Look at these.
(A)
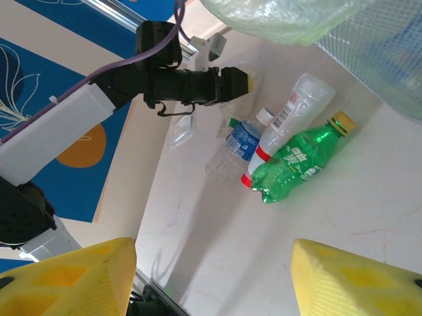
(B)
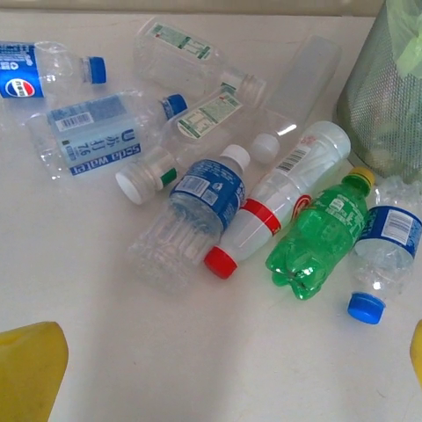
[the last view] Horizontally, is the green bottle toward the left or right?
right
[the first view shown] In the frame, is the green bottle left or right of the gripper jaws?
right
